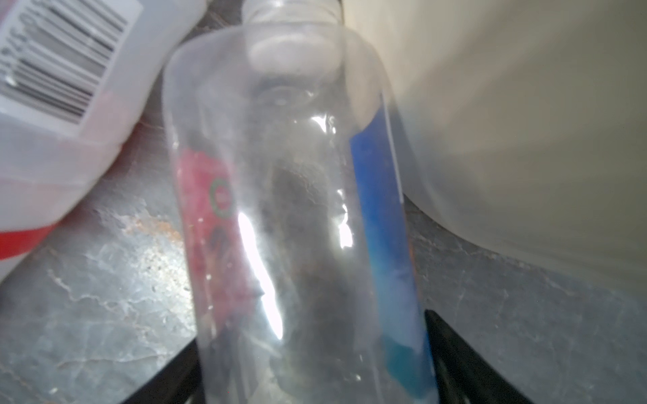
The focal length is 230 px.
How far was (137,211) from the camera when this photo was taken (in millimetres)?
108

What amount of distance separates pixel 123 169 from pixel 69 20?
0.063 metres

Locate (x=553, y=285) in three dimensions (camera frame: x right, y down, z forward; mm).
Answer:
(121, 46, 122)

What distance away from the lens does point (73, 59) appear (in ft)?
0.216

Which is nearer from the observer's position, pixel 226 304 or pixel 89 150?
pixel 89 150

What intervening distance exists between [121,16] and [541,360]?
8.86 inches

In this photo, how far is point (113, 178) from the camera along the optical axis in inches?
4.26

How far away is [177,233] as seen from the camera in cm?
10.9

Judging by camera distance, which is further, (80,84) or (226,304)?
(226,304)

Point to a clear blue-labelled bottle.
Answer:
(280, 210)

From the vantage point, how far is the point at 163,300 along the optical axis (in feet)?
0.352

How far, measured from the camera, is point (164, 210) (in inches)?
4.30

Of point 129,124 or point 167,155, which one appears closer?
point 129,124

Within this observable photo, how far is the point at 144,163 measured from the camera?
0.359 ft

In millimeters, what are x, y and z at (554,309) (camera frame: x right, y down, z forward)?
(122, 58, 121)

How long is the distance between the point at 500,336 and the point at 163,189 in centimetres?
18.4

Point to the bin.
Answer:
(525, 123)

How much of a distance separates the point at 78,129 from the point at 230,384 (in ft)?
0.351

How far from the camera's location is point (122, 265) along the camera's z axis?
107 mm
